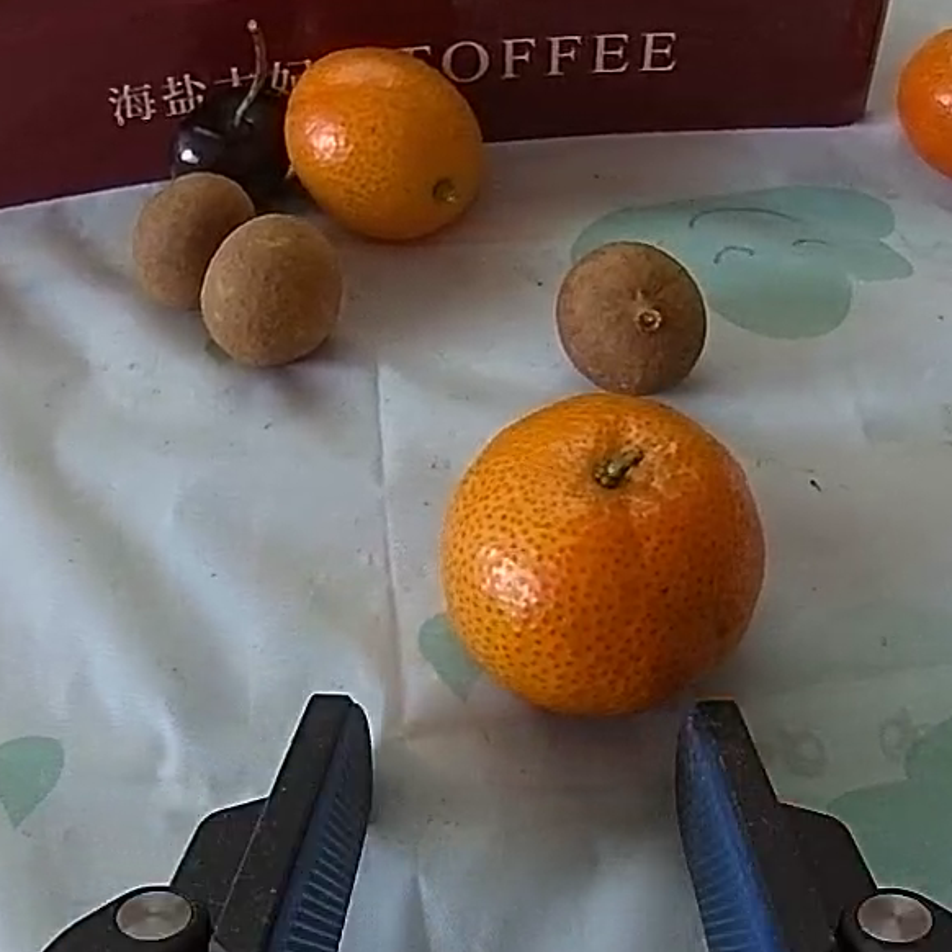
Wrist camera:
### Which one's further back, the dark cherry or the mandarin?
The dark cherry is further away.

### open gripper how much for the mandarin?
Something like 1.6 inches.

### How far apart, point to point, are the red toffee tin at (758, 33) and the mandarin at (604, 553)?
Close to 5.7 inches.

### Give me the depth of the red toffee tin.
Approximately 8.0 inches.

